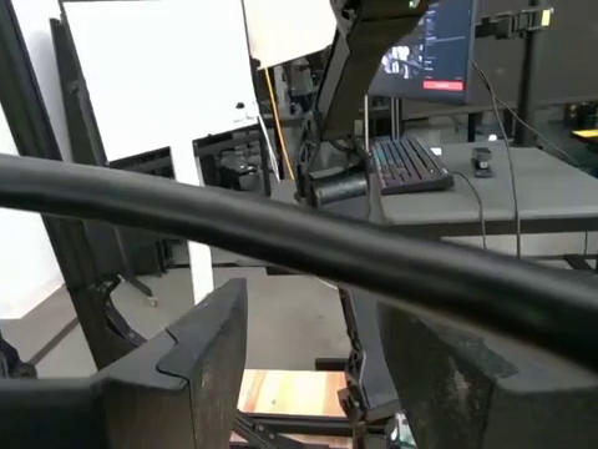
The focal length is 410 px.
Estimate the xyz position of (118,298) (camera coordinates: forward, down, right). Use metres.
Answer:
(2.549, 0.483, -1.173)

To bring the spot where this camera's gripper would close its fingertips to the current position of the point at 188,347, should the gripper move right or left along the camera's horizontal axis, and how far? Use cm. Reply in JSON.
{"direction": "left", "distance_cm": 2.3}

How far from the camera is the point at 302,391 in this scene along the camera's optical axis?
0.697 meters

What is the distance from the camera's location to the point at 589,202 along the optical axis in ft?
2.549

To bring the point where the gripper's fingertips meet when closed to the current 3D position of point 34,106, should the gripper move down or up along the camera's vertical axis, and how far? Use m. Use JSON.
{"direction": "up", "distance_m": 0.150}

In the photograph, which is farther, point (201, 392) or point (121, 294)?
point (121, 294)

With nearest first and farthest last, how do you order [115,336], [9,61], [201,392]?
[201,392], [9,61], [115,336]

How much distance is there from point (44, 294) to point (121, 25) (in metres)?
1.838

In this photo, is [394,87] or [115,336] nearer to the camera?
[115,336]

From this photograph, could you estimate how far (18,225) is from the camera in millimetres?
2459

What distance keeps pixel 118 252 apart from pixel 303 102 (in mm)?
1897

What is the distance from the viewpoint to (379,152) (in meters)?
1.216

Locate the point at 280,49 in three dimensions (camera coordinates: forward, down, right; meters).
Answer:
(3.060, -1.336, -0.141)

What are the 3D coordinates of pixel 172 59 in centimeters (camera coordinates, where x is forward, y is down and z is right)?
(247.8, -103.7, -79.6)

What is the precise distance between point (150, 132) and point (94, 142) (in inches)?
14.18

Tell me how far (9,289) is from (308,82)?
8.724ft

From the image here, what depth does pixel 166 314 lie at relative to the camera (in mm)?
2316

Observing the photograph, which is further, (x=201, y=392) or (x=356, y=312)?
(x=356, y=312)

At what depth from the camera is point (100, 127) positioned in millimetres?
2254

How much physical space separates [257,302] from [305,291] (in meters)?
0.299

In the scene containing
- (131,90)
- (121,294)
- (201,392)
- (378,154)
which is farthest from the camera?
(121,294)

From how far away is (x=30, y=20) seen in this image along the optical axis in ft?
7.371

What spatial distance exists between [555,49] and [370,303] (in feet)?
9.305

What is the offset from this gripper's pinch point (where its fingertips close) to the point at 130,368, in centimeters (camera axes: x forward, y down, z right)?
(-5.1, 0.3, -3.0)

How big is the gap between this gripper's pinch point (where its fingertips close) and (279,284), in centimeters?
243.5

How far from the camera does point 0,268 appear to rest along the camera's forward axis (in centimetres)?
237.1

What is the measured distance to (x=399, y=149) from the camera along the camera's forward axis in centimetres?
121.8
